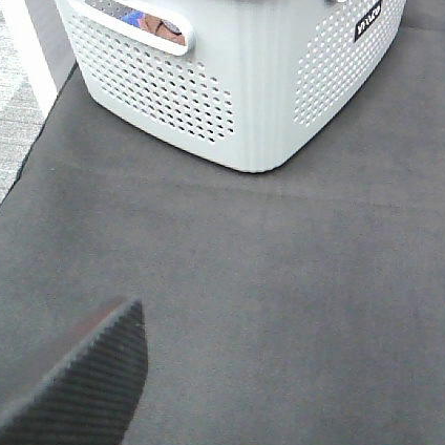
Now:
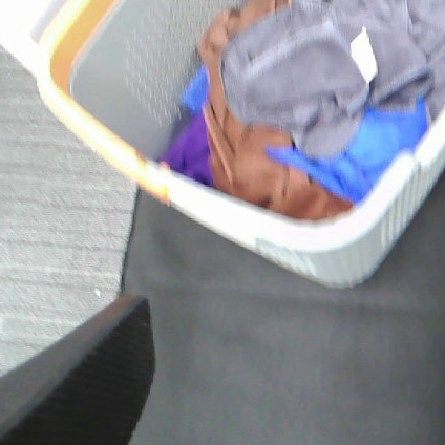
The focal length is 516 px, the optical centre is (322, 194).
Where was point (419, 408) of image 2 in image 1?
[322, 269]
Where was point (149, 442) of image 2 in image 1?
[22, 295]
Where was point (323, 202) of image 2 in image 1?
hidden
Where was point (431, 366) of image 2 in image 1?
[334, 238]
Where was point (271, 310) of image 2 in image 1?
[180, 191]
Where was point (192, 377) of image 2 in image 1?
[85, 240]
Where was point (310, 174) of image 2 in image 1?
hidden
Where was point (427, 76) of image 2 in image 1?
hidden
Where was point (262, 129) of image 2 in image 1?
hidden
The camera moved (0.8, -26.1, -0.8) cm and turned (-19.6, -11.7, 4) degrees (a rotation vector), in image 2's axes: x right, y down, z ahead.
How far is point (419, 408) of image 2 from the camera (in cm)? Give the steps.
In image 1: (322, 269)
Lens distortion: small
Corrected for the turn = (322, 269) rotated by (19.6, 11.7, -4) degrees = (429, 86)
Disparity in y = 86 - 408 = -322 px
Pixels from centre = 86 - 194 = -108 px
Depth = (focal length * move down - pixels from centre * move ahead) / disparity = (516 * (-26.1) - (-108) * (-0.8)) / (-322) = (-13467.6 - 86.4) / (-322) = -13554 / (-322) = 42.1 cm
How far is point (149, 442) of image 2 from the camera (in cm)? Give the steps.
In image 1: (22, 295)
Lens distortion: too large to triangulate
Depth ≈ 43.7 cm
